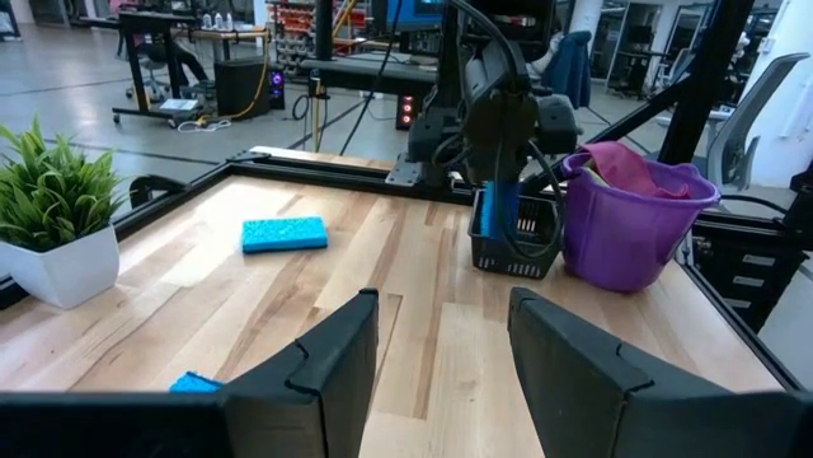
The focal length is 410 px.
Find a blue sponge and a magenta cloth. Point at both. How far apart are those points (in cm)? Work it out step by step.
Blue sponge: at (286, 233), depth ≈ 52.8 cm
Magenta cloth: at (623, 169), depth ≈ 50.9 cm
Gap in the image plane ≈ 43.0 cm
Depth gap = 52.8 - 50.9 = 1.9 cm
Straight-line distance = √(gap in the image plane² + depth gap²) = √(43.0² + 1.9²) = 43.0 cm
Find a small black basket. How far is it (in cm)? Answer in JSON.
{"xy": [496, 260], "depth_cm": 49.9}
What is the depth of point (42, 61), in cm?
496.9
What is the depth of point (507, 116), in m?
0.344
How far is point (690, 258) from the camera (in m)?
0.578
